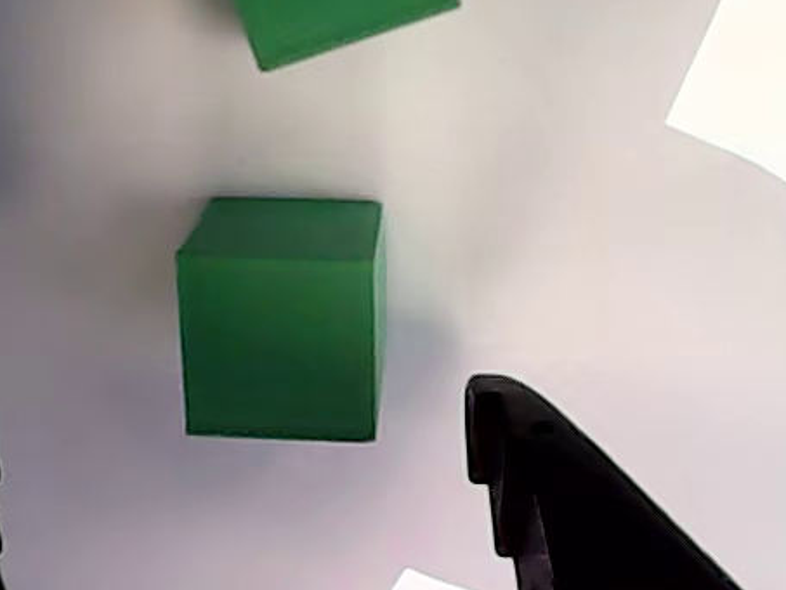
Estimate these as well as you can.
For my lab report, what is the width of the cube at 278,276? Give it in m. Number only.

0.022

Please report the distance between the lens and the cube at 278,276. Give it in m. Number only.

0.102

